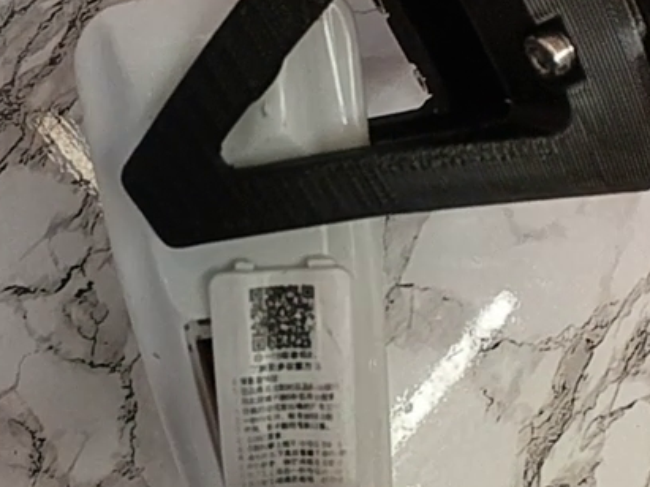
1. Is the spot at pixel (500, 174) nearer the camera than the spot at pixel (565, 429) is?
Yes.
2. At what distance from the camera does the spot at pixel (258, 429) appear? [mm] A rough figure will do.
Roughly 84 mm.
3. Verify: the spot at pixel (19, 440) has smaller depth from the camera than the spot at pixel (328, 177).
No.
